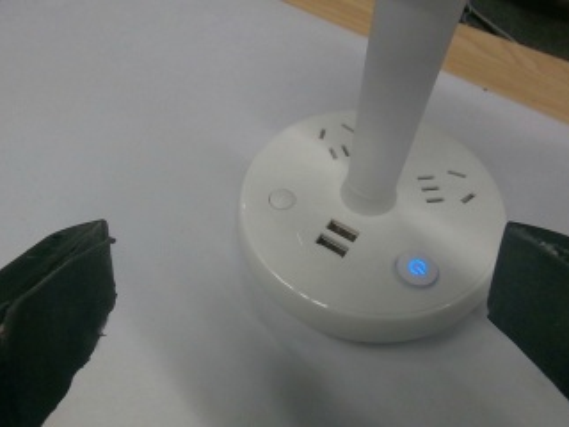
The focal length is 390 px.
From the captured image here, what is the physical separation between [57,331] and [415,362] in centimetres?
14.1

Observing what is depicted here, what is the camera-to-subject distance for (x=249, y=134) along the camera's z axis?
239 millimetres

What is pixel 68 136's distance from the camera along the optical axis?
240 mm

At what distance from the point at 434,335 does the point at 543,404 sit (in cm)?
4.4

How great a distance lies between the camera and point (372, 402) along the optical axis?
0.153 metres

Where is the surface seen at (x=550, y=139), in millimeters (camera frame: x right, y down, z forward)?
(155, -43, 234)

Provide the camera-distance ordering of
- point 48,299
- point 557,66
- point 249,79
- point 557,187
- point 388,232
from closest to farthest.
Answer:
point 48,299 < point 388,232 < point 557,187 < point 249,79 < point 557,66

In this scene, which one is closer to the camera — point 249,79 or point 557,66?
point 249,79

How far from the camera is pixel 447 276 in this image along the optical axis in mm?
151

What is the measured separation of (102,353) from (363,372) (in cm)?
11.2

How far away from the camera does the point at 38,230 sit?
19.9 cm

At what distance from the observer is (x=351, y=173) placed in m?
0.159

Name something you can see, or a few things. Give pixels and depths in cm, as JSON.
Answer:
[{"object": "power button", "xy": [416, 269], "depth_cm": 15.2}]

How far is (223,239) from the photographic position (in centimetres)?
19.6

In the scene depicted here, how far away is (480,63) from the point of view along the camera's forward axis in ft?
1.025

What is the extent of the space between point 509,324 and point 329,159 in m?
0.115

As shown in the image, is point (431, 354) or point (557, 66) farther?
point (557, 66)

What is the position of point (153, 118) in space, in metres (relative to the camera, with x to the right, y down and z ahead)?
(-0.086, -0.063, 0.249)
